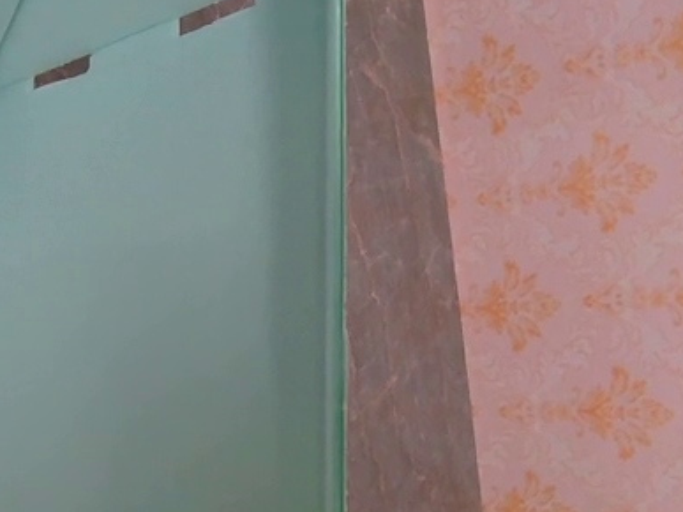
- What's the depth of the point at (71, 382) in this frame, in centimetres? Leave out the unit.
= 15.7
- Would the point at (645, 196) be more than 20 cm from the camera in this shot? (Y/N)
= Y.
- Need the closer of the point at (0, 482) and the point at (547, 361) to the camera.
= point at (0, 482)
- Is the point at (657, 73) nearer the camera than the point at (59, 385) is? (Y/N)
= N.
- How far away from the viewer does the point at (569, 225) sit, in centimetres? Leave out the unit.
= 43.1
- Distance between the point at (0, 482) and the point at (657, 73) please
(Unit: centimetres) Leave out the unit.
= 38.8
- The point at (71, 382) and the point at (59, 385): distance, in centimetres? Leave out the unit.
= 0.4
